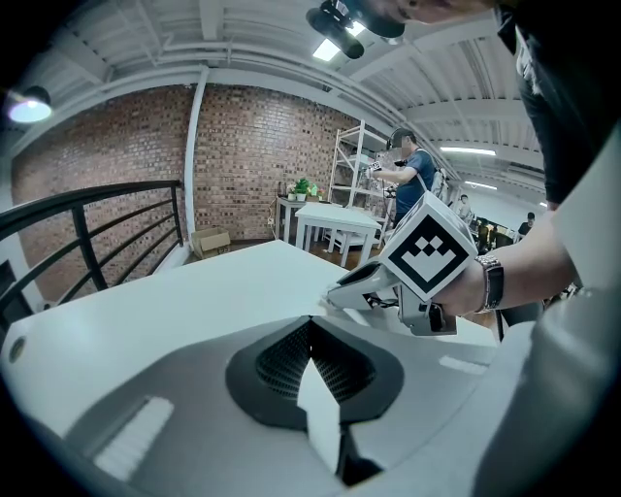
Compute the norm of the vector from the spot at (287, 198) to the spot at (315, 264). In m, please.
1.79

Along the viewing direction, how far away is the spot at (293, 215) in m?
2.34

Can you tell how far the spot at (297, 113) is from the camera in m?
1.81

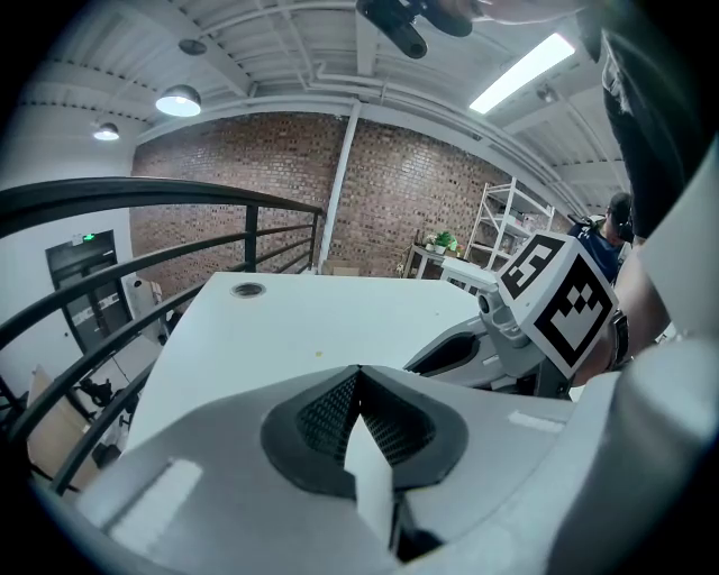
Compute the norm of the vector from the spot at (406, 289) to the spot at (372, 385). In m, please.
0.43

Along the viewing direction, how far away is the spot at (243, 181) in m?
2.12

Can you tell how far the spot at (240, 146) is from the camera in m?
1.91

